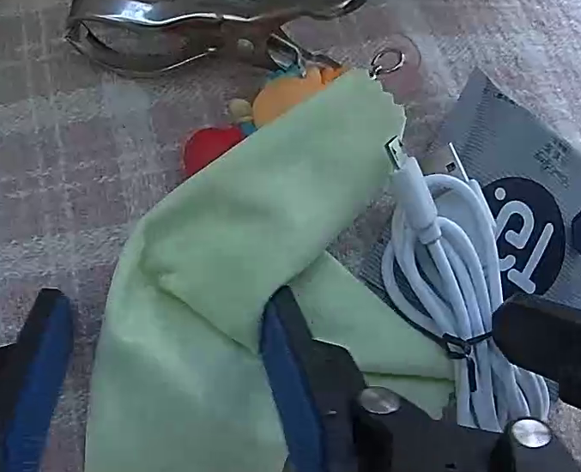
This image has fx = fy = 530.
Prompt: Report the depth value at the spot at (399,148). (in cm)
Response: 12.1 cm

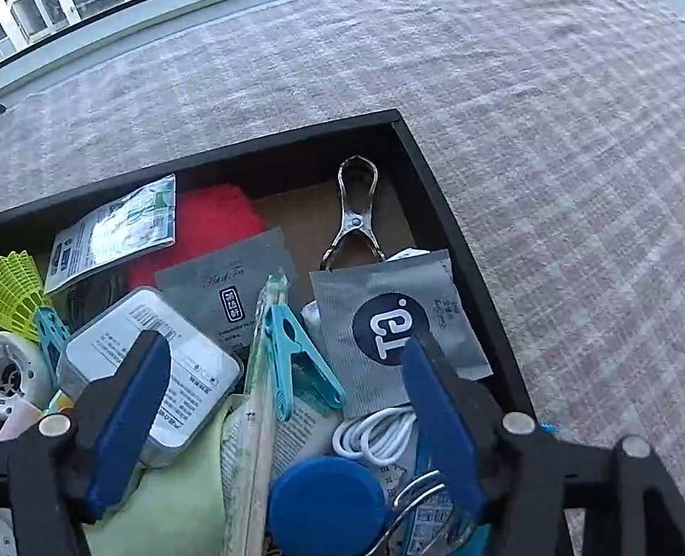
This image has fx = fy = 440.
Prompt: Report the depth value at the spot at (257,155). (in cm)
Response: 27.0 cm

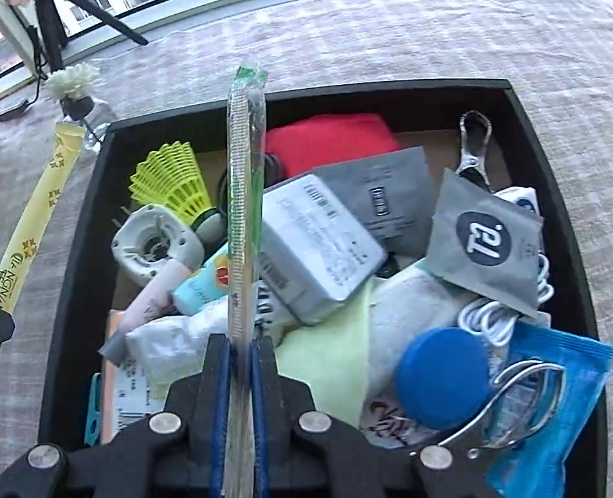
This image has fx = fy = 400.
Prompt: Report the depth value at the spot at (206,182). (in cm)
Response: 31.7 cm

